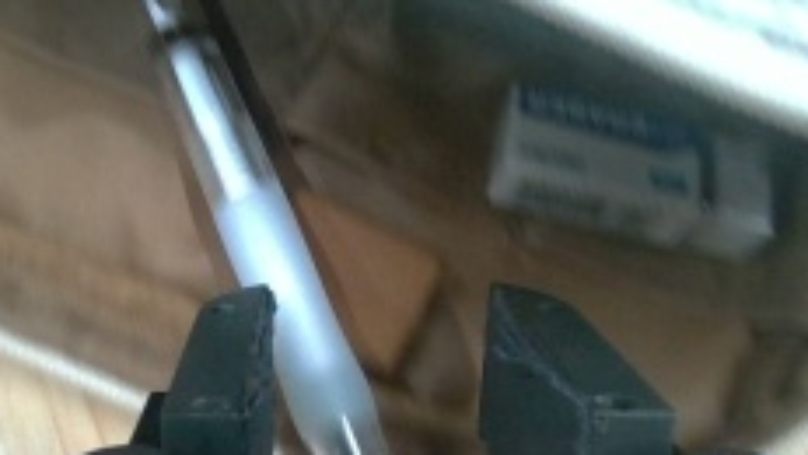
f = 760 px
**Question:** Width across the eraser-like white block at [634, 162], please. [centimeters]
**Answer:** About 2 cm.

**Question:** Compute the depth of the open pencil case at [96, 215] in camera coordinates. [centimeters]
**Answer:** Close to 14 cm.

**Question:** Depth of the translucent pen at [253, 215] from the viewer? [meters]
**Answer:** Looks like 0.11 m.

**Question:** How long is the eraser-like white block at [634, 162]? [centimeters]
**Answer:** close to 5 cm

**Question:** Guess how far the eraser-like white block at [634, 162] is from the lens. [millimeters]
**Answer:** Depth: 123 mm.

